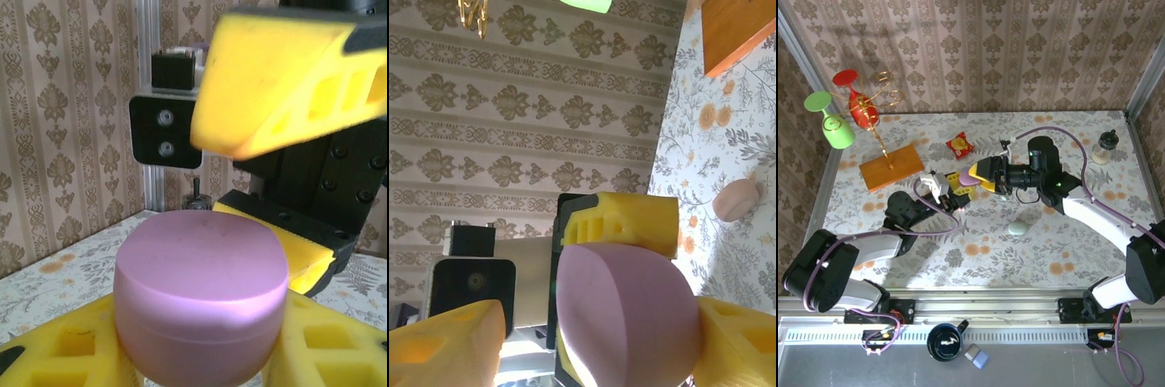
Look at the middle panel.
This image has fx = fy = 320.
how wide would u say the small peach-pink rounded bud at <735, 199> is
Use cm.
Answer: 5.3
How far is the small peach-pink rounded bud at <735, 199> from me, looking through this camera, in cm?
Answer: 36.1
